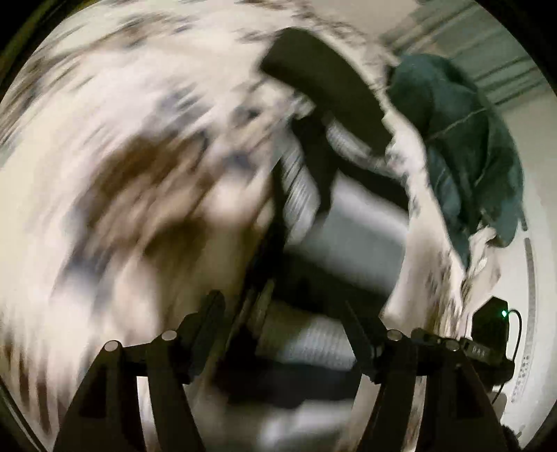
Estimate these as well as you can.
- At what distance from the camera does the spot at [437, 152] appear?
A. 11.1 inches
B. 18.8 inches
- B. 18.8 inches
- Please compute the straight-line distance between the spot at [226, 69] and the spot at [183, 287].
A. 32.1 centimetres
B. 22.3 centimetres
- A. 32.1 centimetres
